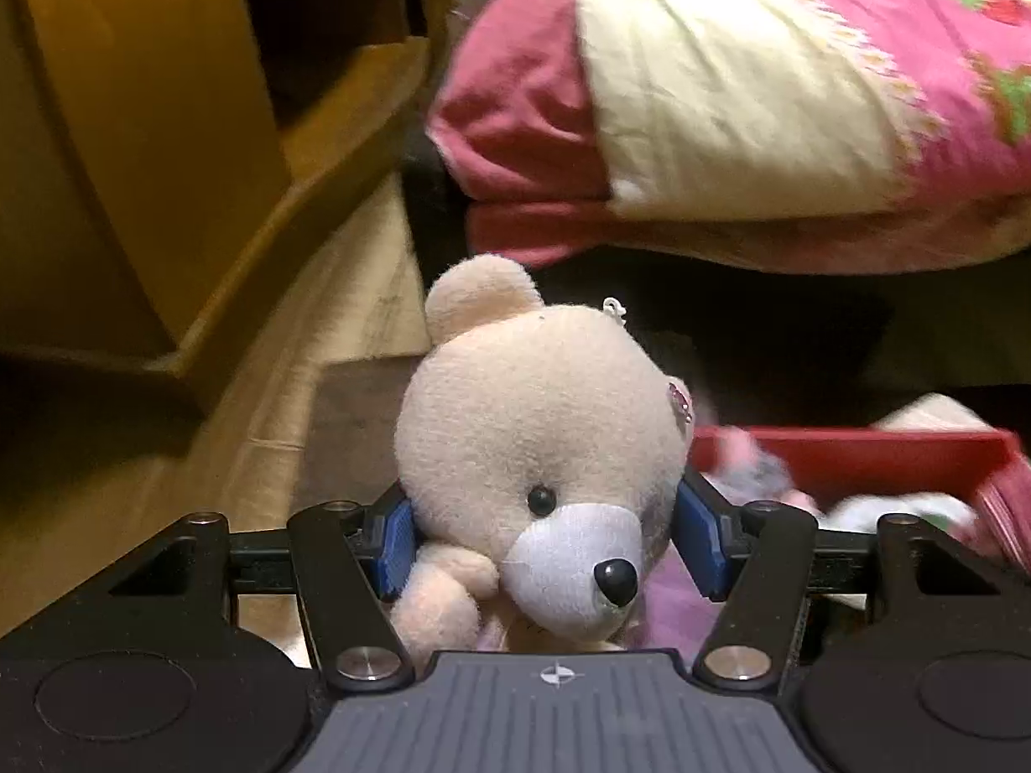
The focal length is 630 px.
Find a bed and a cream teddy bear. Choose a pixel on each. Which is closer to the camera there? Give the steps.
Bed: pixel (852, 121), depth ≈ 31.4 cm
Cream teddy bear: pixel (542, 439), depth ≈ 11.6 cm
Depths: 11.6 < 31.4
Closer: cream teddy bear
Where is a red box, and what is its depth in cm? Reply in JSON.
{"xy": [852, 452], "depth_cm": 27.4}
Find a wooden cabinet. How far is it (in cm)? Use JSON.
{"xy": [164, 104], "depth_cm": 53.8}
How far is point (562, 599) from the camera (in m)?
0.105
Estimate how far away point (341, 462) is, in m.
0.372
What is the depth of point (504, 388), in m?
0.117
